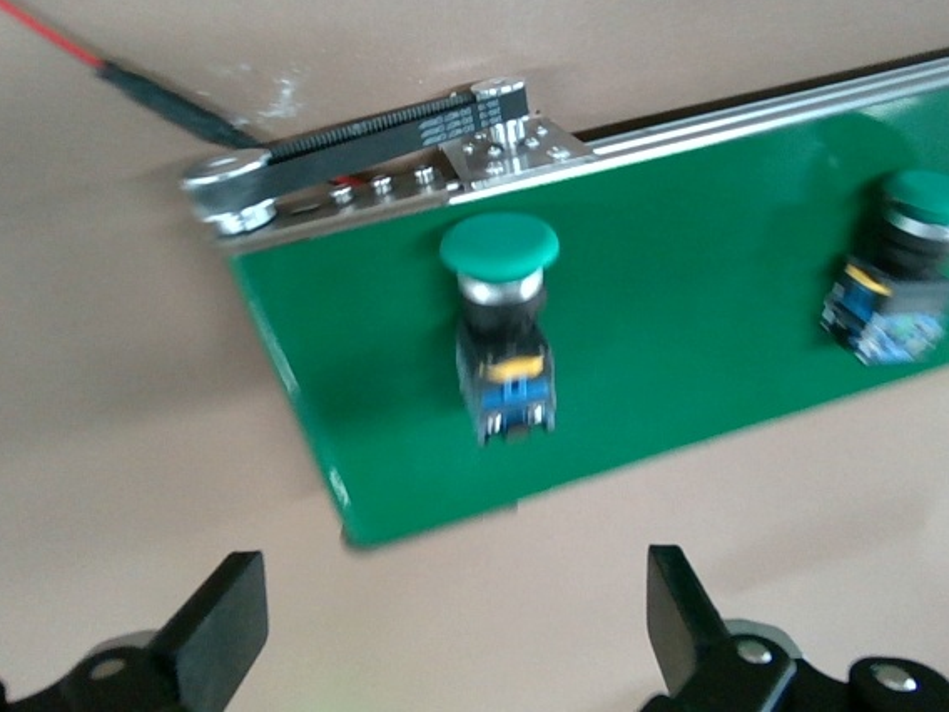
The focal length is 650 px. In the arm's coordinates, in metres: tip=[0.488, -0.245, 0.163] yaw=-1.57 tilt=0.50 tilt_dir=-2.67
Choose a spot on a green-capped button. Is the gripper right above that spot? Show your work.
Green-capped button: pixel (493, 248)
Going straight down, the gripper lands at: (410, 354)
Error right in the picture: about 0.030 m
Error up in the picture: about 0.047 m
Picture right, in the arm's axes = (cos(yaw), sin(yaw)) = (cos(-1.57), sin(-1.57)) = (0.001, -1.000)
Picture up, in the arm's axes = (-sin(yaw), cos(yaw)) = (1.000, 0.001)
Move = error right * picture right + error up * picture up = 0.030 * (0.001, -1.000) + 0.047 * (1.000, 0.001) = (0.047, -0.030) m
Goal = tip + move = (0.488, -0.245) + (0.047, -0.030) = (0.535, -0.275) m
Length of the move = sqrt(0.047^2 + (-0.030)^2) = 0.056 m
Lined up (within 0.02 m)? 0.056 >= 0.02, so no
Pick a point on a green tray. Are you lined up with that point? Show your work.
Green tray: pixel (694, 269)
Going straight down, the gripper lands at: (410, 354)
Error right in the picture: about 0.116 m
Error up in the picture: about 0.021 m
Picture right, in the arm's axes = (cos(yaw), sin(yaw)) = (cos(-1.57), sin(-1.57)) = (0.001, -1.000)
Picture up, in the arm's axes = (-sin(yaw), cos(yaw)) = (1.000, 0.001)
Move = error right * picture right + error up * picture up = 0.116 * (0.001, -1.000) + 0.021 * (1.000, 0.001) = (0.021, -0.116) m
Goal = tip + move = (0.488, -0.245) + (0.021, -0.116) = (0.509, -0.361) m
Length of the move = sqrt(0.021^2 + (-0.116)^2) = 0.118 m
Lined up (within 0.02 m)? 0.118 >= 0.02, so no
